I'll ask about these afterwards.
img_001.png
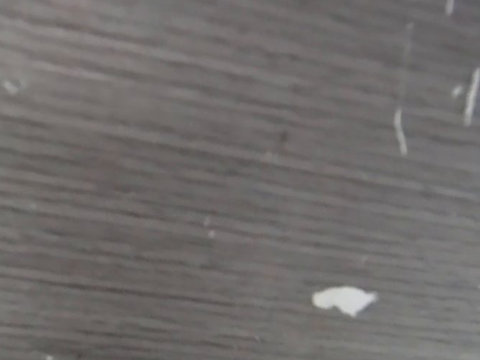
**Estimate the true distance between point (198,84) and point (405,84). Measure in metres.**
0.036

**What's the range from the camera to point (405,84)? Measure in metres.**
0.093

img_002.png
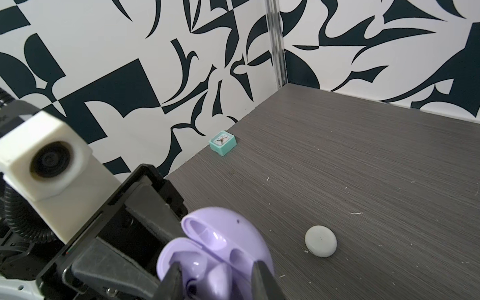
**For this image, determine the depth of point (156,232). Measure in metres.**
0.148

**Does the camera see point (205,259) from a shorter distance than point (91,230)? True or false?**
true

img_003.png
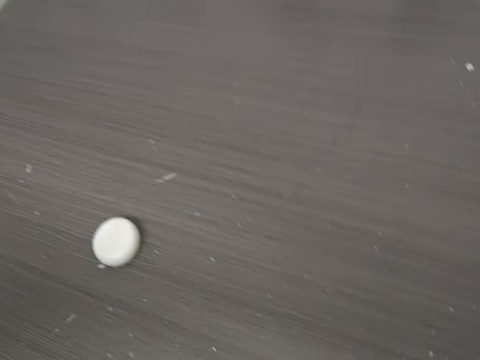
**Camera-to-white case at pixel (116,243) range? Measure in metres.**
0.414

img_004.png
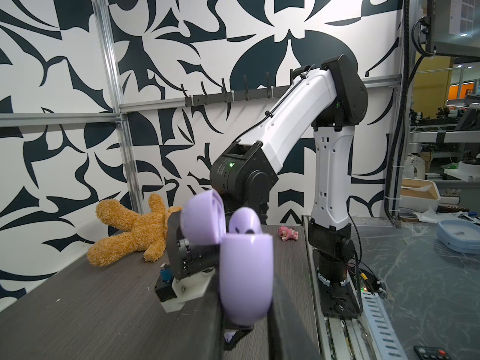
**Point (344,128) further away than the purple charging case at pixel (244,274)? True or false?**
true

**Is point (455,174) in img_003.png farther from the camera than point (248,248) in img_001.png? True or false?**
true

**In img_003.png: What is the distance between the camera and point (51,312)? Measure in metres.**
0.405

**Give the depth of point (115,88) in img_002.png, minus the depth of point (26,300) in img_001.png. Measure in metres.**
0.467

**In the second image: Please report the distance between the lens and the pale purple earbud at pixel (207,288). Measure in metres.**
0.095

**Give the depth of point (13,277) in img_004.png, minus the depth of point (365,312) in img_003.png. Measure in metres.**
0.188

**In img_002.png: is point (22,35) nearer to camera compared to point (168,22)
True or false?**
true

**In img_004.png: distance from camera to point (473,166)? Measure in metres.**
0.907

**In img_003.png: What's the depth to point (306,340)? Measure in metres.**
0.351

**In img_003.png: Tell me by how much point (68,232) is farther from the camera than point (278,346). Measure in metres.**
0.101

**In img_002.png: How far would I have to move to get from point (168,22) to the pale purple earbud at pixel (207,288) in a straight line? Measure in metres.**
0.631

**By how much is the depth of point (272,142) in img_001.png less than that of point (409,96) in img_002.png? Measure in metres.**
0.544

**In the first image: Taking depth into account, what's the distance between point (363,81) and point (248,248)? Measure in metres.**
0.032

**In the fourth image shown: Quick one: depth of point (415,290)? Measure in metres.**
0.436

